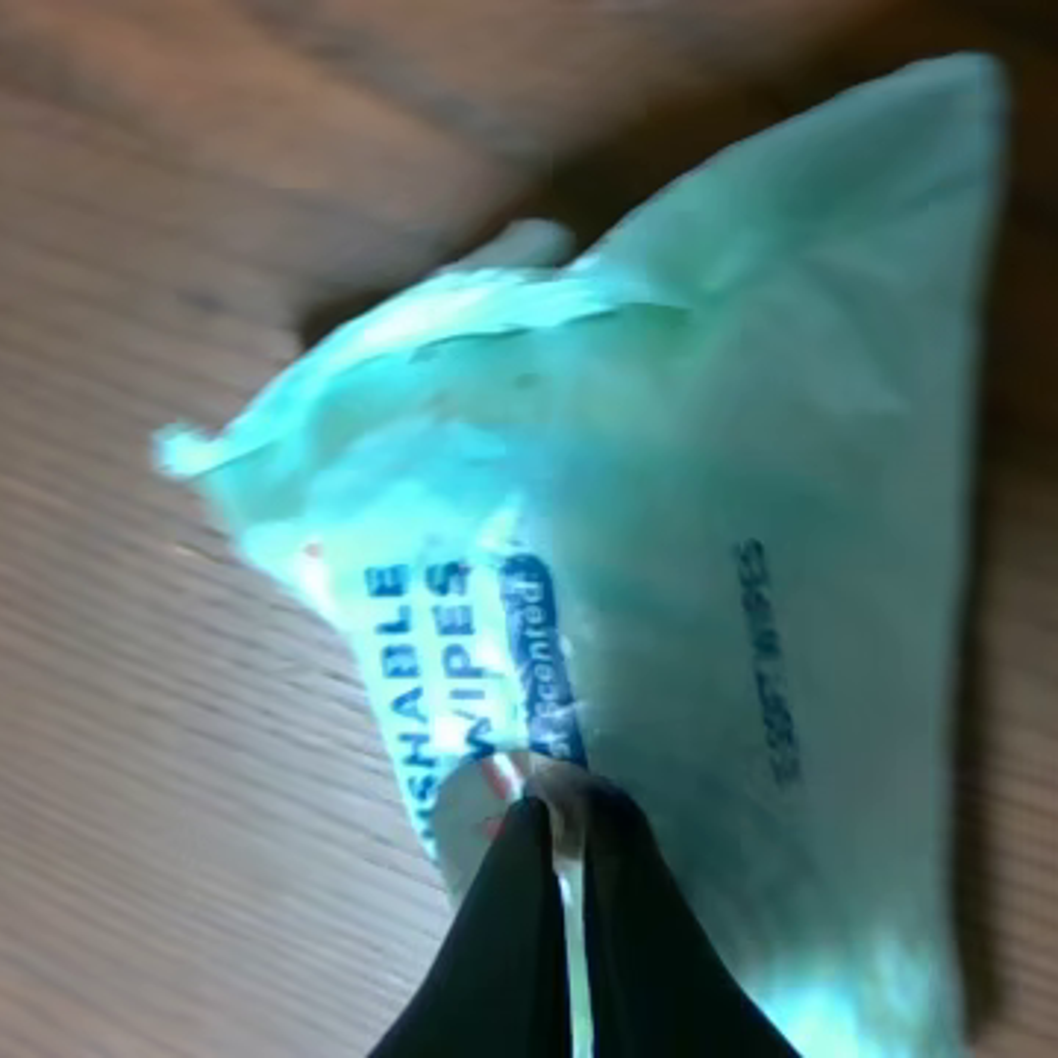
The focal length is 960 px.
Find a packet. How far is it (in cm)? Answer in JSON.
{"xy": [595, 480], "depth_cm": 9.8}
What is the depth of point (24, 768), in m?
0.157
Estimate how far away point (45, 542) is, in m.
0.137
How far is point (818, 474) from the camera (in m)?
0.099
